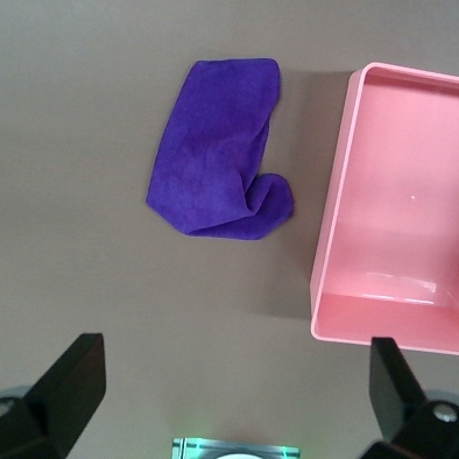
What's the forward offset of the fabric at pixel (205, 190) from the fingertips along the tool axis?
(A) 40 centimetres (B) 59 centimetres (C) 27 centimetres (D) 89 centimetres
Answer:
(A) 40 centimetres
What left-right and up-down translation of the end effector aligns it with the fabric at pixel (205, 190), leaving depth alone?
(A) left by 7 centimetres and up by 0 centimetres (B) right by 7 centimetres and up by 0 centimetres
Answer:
(A) left by 7 centimetres and up by 0 centimetres
